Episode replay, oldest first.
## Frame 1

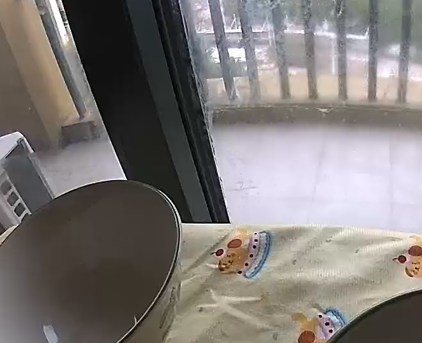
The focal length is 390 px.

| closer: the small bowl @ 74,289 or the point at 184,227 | the small bowl @ 74,289 |
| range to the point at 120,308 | 211 mm |
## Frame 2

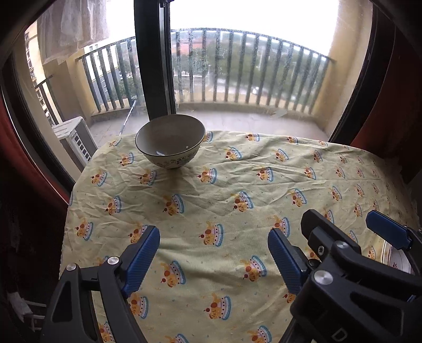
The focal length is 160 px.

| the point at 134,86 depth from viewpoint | 1598 mm |
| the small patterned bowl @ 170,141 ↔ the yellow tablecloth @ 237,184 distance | 160 mm |
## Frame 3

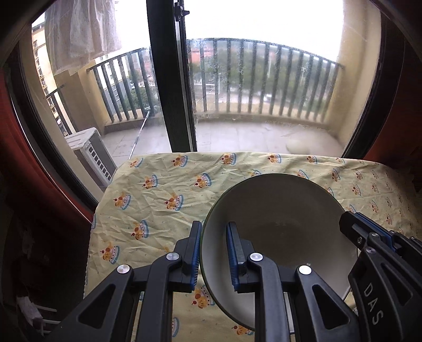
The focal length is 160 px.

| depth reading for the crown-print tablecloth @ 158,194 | 324 mm |
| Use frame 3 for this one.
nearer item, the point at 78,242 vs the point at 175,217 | the point at 175,217 |
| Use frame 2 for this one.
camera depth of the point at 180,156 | 248 mm |
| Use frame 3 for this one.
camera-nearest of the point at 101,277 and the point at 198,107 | the point at 101,277 |
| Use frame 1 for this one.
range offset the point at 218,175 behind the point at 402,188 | 84 mm |
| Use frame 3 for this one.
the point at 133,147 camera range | 1638 mm |
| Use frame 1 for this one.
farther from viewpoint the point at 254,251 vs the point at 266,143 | the point at 266,143 |
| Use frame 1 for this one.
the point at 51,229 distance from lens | 229 mm |
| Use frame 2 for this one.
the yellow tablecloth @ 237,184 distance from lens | 297 mm |
